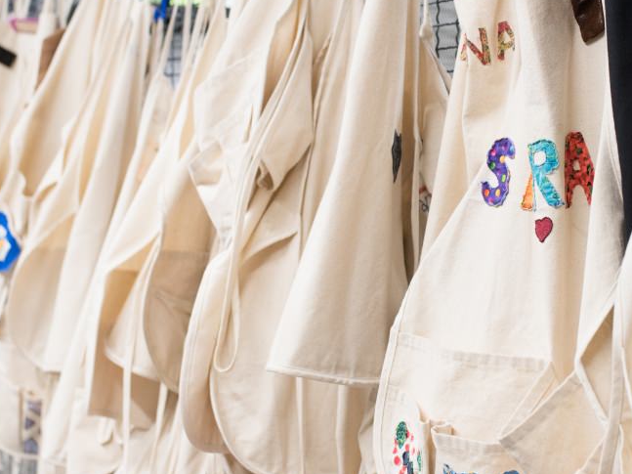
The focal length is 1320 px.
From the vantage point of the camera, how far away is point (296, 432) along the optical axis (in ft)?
5.04

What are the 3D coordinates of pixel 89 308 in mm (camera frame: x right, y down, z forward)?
(-309, 96, 1872)

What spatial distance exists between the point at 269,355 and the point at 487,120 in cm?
38

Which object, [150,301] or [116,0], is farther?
[116,0]

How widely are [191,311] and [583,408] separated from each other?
0.74 metres

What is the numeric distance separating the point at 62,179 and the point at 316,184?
822 mm

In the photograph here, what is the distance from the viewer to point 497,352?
1.17 metres

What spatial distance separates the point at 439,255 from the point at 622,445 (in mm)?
324

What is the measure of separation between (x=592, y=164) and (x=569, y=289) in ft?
0.37

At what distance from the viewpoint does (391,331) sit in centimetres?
133

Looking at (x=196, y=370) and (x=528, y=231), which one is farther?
(x=196, y=370)

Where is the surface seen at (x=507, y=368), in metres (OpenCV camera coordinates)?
(0.17, 0.12, 1.16)

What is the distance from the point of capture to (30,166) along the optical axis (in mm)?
2575

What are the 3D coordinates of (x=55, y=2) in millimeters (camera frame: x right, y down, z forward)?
(-529, -479, 2736)

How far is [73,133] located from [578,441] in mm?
1400

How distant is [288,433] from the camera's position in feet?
5.04

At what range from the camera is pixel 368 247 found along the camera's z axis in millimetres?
1379

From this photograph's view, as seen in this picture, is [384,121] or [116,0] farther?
[116,0]

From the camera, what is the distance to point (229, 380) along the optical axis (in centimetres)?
154

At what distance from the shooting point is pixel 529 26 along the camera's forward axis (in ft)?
3.76

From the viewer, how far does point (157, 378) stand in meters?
1.75

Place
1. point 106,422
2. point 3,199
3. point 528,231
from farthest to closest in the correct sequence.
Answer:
1. point 3,199
2. point 106,422
3. point 528,231

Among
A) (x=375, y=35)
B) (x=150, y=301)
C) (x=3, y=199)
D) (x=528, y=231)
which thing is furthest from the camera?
(x=3, y=199)
